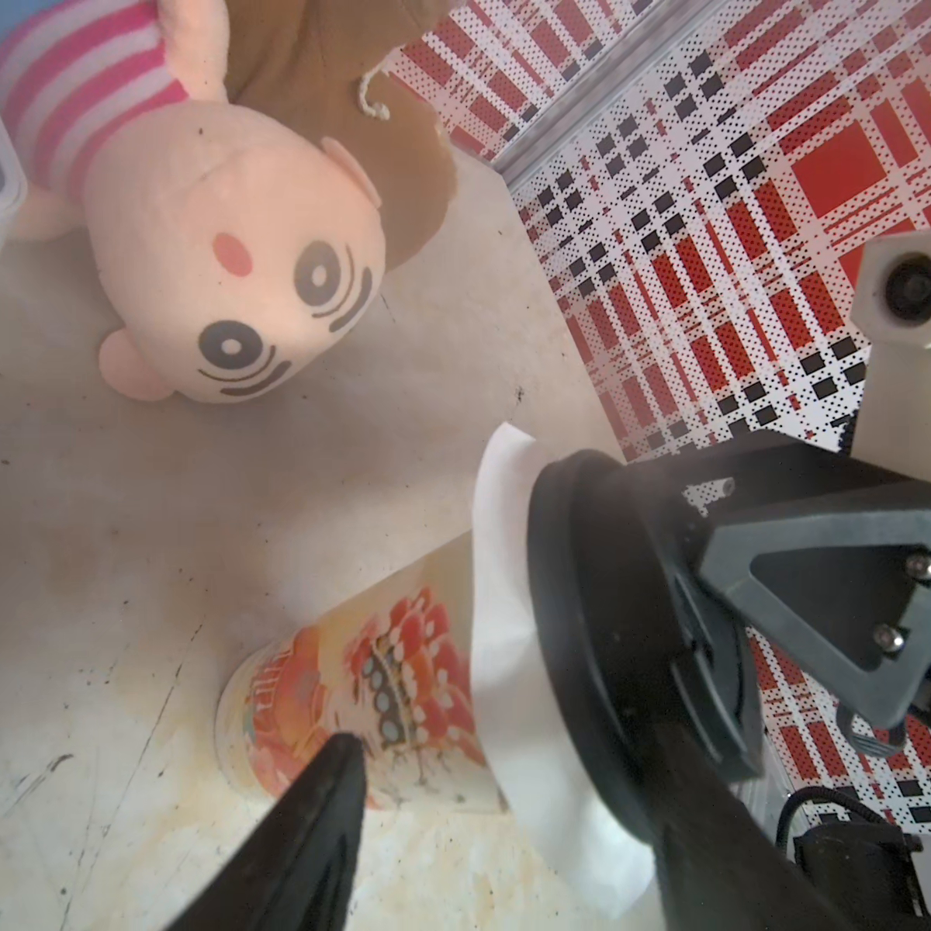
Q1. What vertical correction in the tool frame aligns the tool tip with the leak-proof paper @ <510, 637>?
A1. 0.9 cm up.

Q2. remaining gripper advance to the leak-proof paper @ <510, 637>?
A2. 1.8 cm.

